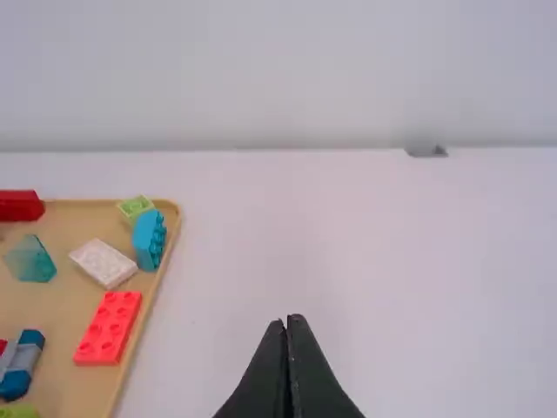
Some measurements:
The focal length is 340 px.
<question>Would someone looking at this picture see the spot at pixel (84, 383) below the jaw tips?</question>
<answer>Yes</answer>
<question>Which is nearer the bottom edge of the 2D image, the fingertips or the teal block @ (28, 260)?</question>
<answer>The fingertips</answer>
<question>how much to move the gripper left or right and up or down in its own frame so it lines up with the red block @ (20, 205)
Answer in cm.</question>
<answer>Left by 30 cm / down by 9 cm</answer>
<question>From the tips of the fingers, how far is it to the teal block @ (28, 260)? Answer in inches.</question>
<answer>13 in</answer>
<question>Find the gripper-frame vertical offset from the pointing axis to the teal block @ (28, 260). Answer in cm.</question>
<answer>Down by 10 cm</answer>
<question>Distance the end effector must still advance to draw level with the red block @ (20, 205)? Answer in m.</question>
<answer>0.28 m</answer>
